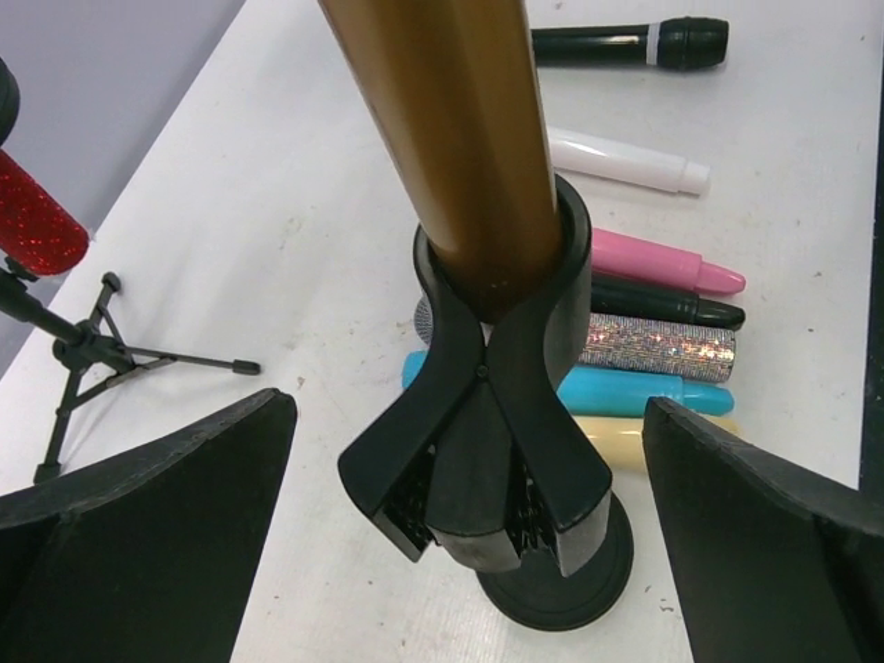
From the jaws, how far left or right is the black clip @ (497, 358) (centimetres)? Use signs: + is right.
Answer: +0.8
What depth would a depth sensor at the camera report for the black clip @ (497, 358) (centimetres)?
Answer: 12.5
